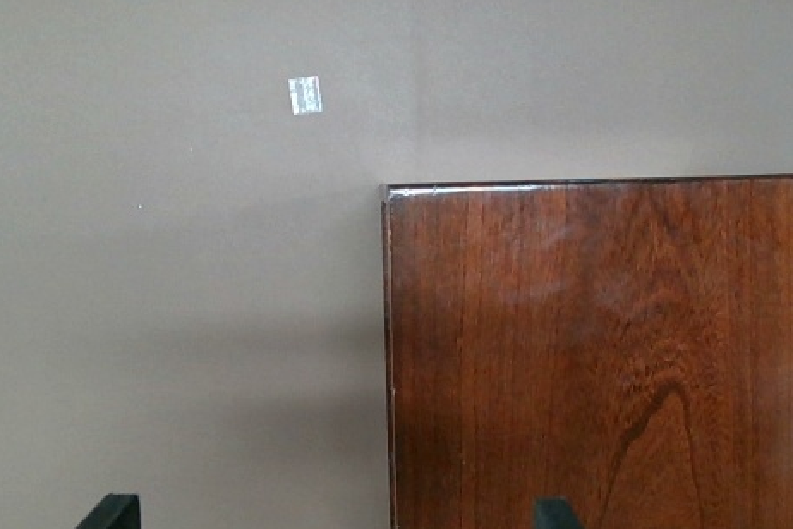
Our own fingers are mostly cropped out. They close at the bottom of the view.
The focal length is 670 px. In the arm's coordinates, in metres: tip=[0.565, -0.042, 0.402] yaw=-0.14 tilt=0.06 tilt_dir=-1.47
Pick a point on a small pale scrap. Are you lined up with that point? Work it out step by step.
Small pale scrap: at (308, 86)
Going straight down, the gripper lands at: (360, 270)
Error right in the picture ≈ -0.040 m
Error up in the picture ≈ 0.154 m
Picture right, in the arm's axes = (cos(yaw), sin(yaw)) = (cos(-0.14), sin(-0.14)) = (0.990, -0.140)
Picture up, in the arm's axes = (-sin(yaw), cos(yaw)) = (0.140, 0.990)
Move = error right × picture right + error up × picture up = -0.040 × (0.990, -0.140) + 0.154 × (0.140, 0.990) = (-0.018, 0.158) m
Target = tip + move = (0.565, -0.042) + (-0.018, 0.158) = (0.547, 0.116) m
Distance to move = √((-0.018)² + 0.158²) = 0.159 m
Lined up (within 0.02 m)? 0.159 ≥ 0.02, so no
